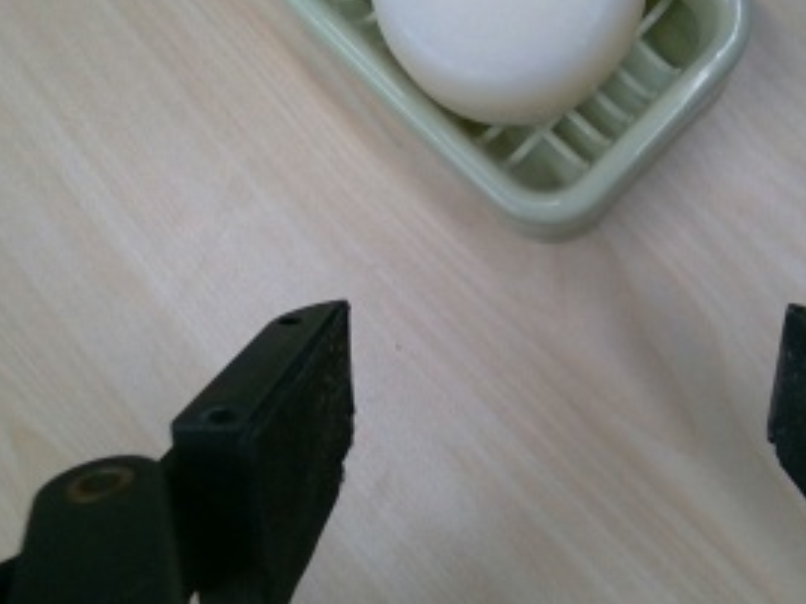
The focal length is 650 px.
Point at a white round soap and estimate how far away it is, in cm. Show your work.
Location: (510, 13)
Endpoints: (382, 31), (634, 31)
Span in pixels = 634 - 382 = 252 px
Physical span ≈ 5.8 cm
Distance from the camera = focal length · physical span / span in pixels = 650 · 5.8 / 252 = 15.0 cm
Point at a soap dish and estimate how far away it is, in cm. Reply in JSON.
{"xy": [554, 168], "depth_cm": 18.4}
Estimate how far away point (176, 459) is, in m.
0.066
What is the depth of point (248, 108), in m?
0.207
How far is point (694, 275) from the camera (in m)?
0.190
